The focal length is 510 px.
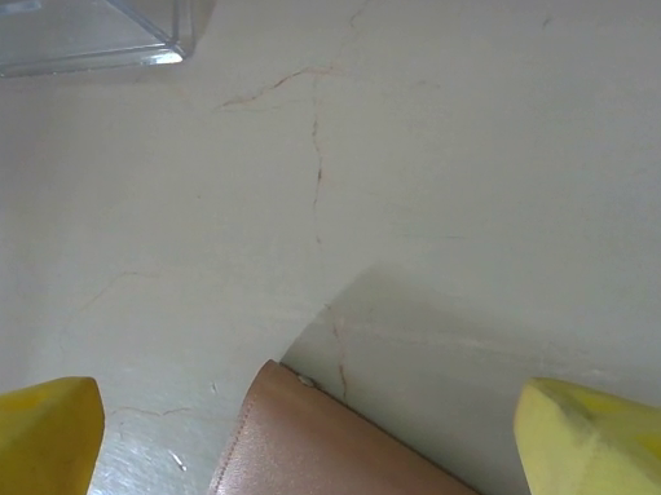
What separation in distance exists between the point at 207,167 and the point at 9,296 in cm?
14.2

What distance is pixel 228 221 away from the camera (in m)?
0.190

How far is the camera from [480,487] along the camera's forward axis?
0.179m

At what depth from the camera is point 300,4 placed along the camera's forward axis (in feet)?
0.522

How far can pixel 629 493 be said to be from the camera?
0.067 metres

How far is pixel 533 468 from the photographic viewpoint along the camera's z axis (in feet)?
0.300

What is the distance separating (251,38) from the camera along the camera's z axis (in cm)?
16.8

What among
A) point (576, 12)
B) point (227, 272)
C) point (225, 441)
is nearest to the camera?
point (576, 12)

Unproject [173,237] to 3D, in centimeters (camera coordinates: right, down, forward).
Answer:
(-6.3, -0.4, 20.1)

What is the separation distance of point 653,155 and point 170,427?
21.0 cm

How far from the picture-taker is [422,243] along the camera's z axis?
16.5cm

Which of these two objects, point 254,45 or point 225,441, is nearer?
point 254,45

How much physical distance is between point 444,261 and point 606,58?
0.072 meters

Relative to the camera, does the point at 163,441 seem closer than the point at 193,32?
No

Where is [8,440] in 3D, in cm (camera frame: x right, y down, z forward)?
(-4.3, 2.6, 6.7)

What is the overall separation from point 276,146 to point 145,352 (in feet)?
0.371

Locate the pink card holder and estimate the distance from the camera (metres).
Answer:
[344,481], 0.179 metres

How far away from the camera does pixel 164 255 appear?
0.204 metres
